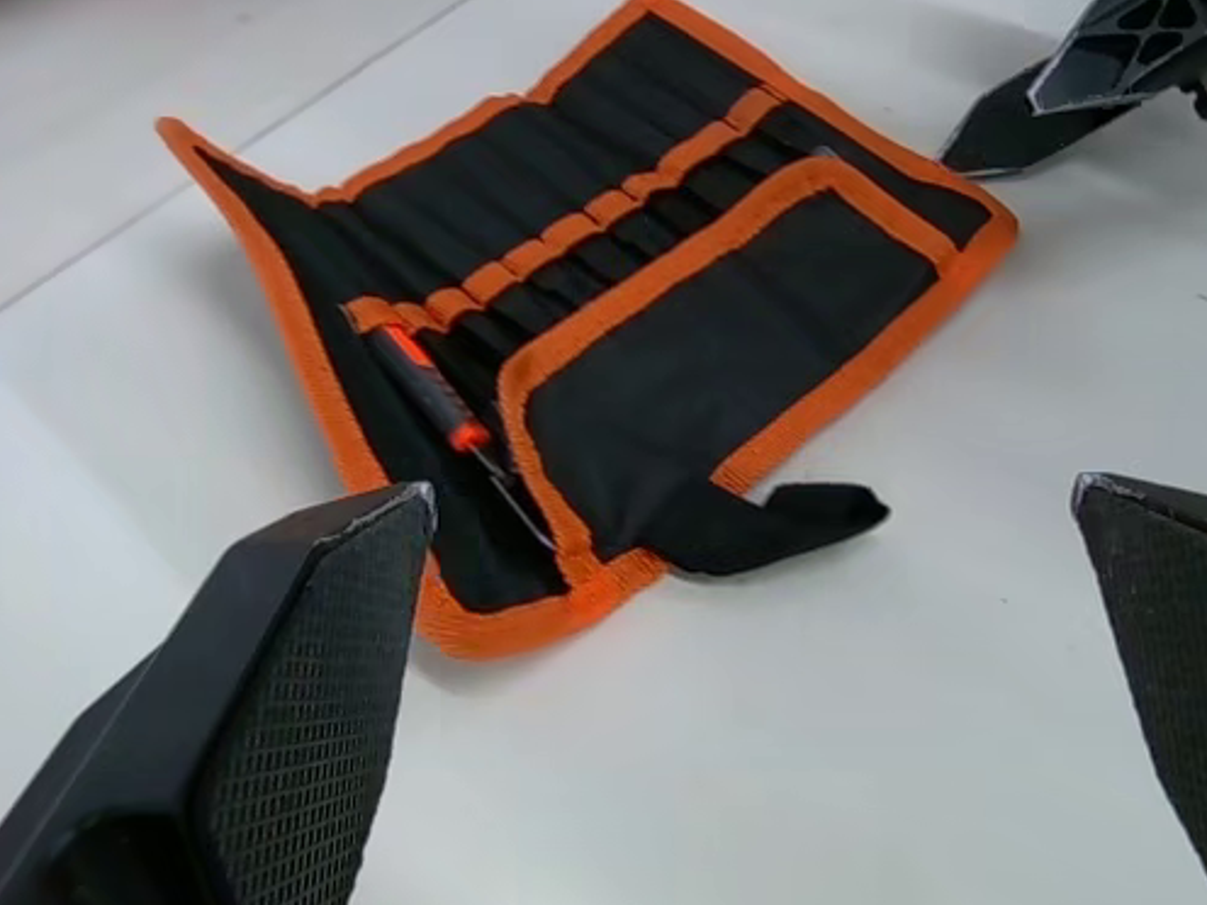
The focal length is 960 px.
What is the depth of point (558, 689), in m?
0.196
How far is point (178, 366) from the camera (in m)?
0.245
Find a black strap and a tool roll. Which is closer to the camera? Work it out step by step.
Black strap: at (709, 529), depth: about 21.9 cm
Tool roll: at (650, 266), depth: about 26.5 cm
Comparison: 21.9 < 26.5
Answer: black strap
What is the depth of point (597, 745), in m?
0.189
